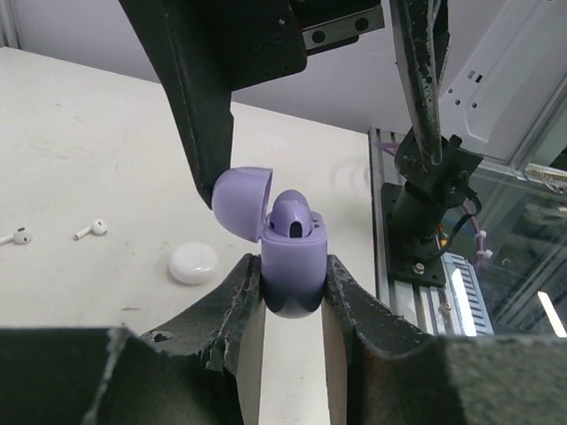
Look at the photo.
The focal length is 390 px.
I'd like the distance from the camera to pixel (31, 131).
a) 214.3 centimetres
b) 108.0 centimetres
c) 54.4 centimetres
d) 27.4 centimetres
c)
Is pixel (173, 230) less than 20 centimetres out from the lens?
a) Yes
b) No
b)
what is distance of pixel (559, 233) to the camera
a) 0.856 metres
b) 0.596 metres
b)
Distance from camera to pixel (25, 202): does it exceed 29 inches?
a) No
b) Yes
a)
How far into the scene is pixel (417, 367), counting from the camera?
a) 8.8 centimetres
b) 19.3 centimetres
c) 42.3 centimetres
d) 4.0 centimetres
d)
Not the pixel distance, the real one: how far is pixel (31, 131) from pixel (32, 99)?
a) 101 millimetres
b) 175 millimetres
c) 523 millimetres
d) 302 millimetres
a)
